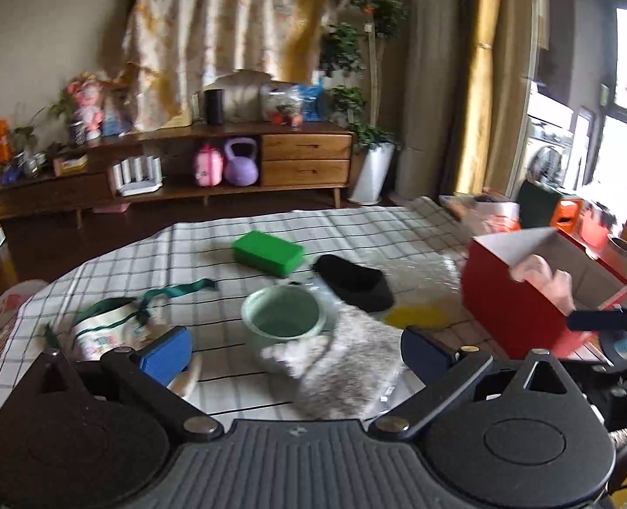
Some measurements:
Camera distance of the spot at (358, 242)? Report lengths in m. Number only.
0.635

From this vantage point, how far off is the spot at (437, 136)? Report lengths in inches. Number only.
70.5

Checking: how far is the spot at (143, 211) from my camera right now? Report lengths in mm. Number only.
1759

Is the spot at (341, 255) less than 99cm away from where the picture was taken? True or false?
True

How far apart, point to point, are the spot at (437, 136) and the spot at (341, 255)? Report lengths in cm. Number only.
156.3

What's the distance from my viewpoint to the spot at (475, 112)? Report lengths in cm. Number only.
156.0

